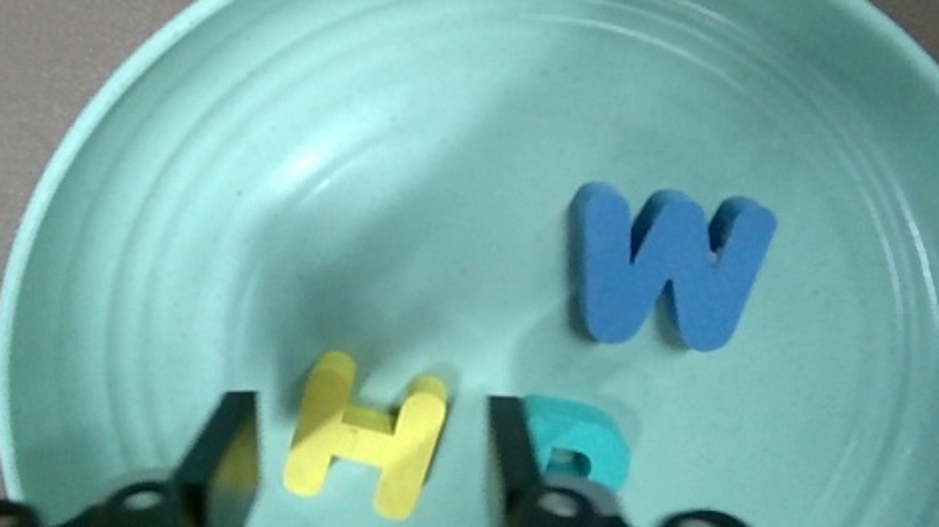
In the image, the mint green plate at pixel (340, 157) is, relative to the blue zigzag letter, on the left.
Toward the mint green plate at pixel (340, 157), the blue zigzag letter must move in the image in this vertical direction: up.
